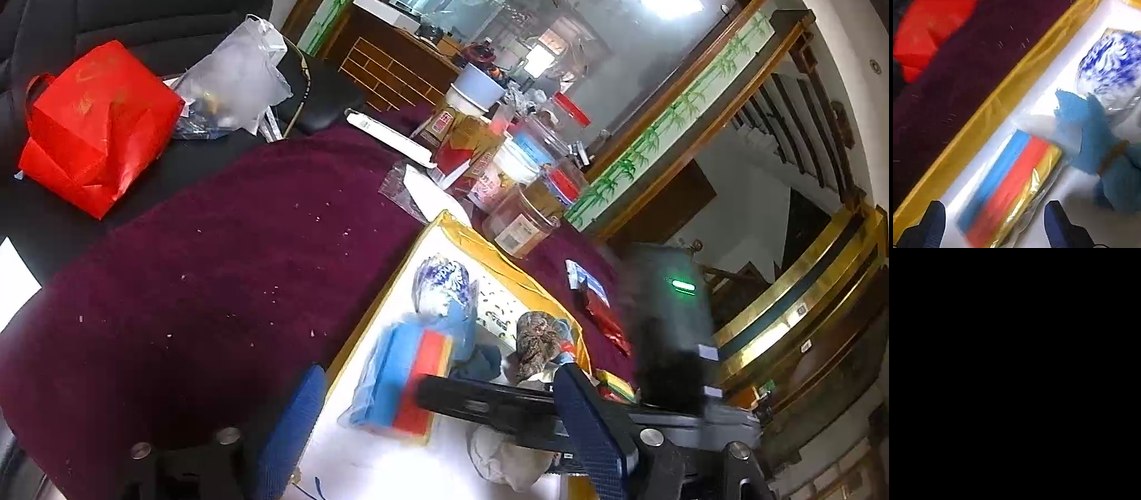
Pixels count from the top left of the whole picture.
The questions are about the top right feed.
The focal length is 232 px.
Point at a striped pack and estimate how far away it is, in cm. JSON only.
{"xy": [1011, 189], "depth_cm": 13.5}
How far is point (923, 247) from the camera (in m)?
0.08
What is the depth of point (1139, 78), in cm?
12.3
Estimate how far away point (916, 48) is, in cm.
67.0
